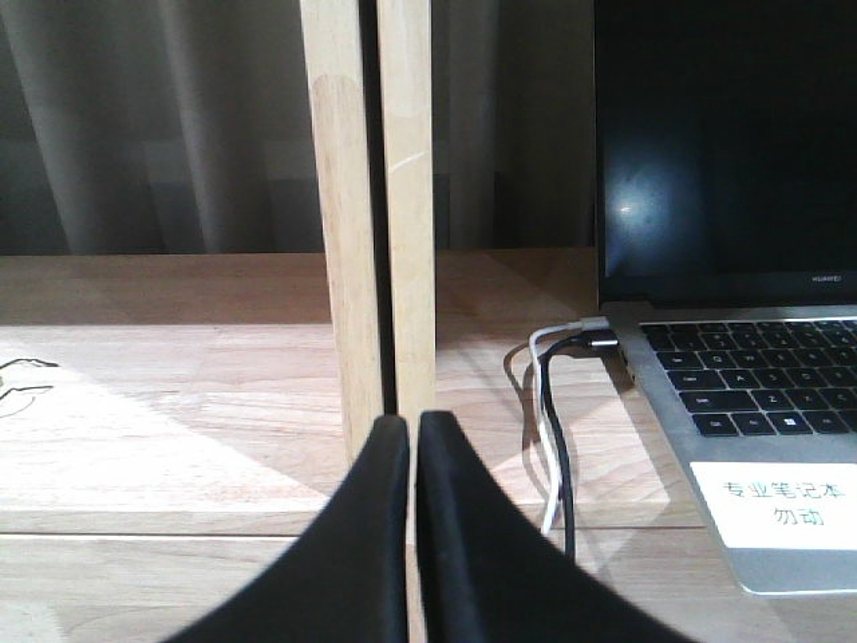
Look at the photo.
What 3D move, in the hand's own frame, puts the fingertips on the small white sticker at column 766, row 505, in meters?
In the tool frame, the offset from the fingertips to the small white sticker at column 766, row 505 is 0.162 m to the right, 0.129 m down and 0.144 m forward.
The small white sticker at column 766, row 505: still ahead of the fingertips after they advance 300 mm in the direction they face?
No.
